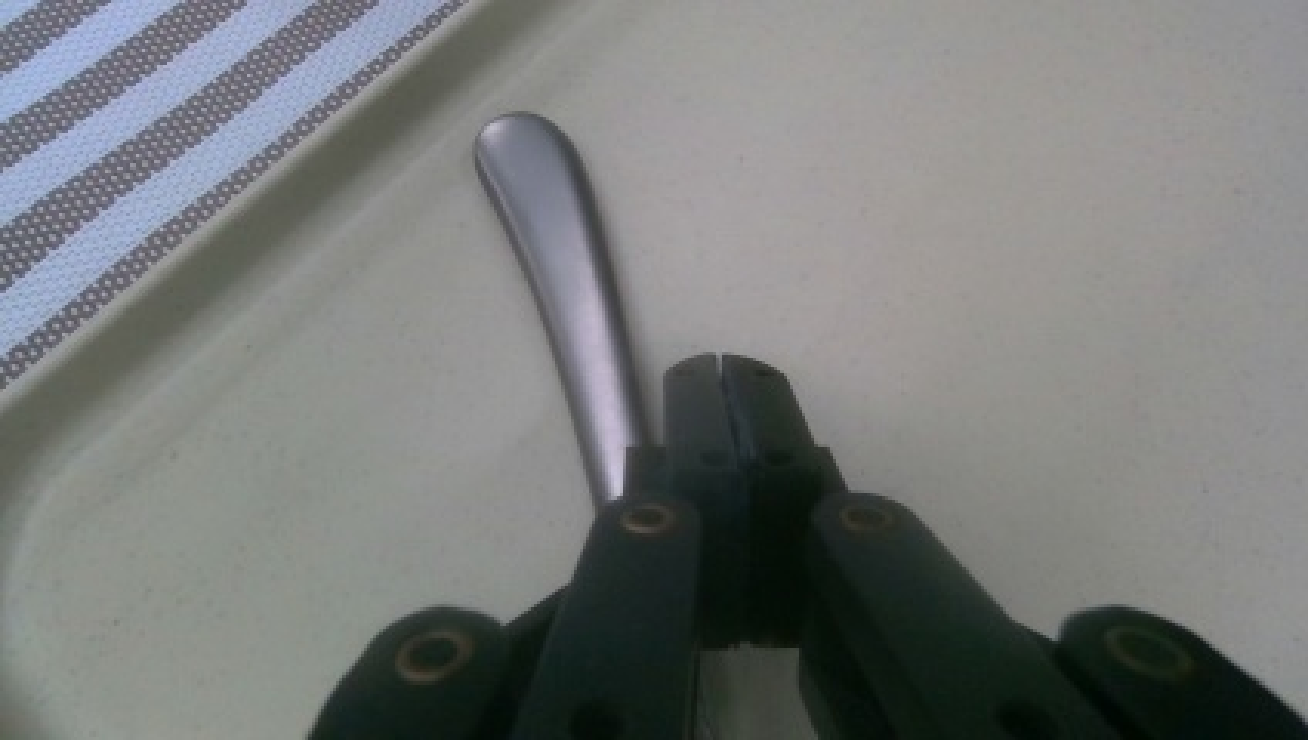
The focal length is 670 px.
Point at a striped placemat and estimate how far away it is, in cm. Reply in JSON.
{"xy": [165, 94], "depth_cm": 14.0}
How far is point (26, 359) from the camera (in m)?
0.124
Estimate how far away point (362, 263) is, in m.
0.124
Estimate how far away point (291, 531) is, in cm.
11.2
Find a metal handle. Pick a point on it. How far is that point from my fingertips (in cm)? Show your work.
Where the fingertips would meet: pixel (711, 414), depth ≈ 11.4 cm
Metal handle: pixel (529, 161), depth ≈ 12.7 cm
Ahead = object depth - fingertip depth = 12.7 - 11.4 = 1.3 cm
Right of the fingertips ≈ -3.3 cm
Down from the fingertips ≈ -4.7 cm
Straight-line distance = √(ahead² + right² + down²) = √(1.3² + (-3.3)² + (-4.7)²) = 5.9 cm
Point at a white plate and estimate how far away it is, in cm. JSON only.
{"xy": [951, 201], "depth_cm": 12.7}
